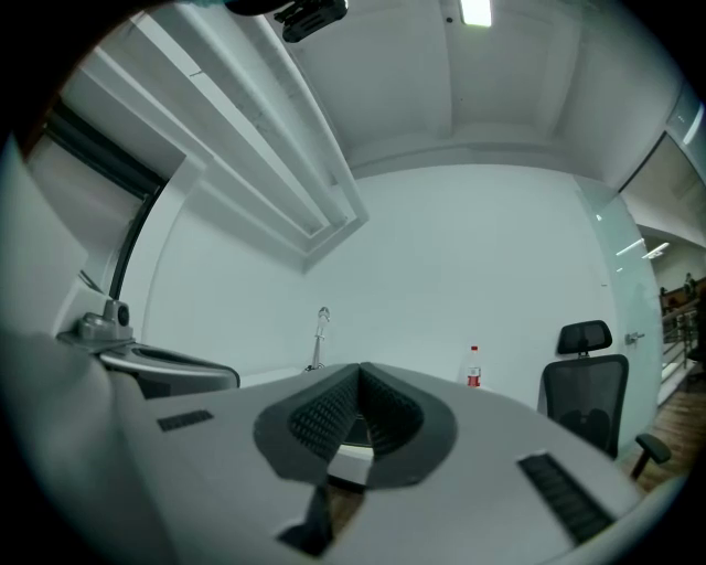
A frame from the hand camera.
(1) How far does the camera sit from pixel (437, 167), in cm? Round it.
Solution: 114 cm
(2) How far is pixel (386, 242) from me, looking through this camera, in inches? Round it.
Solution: 43 in
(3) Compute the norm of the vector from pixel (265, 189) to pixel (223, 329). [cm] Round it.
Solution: 85 cm
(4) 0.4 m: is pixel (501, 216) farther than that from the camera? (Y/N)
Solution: Y
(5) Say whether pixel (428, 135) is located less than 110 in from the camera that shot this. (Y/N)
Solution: Y
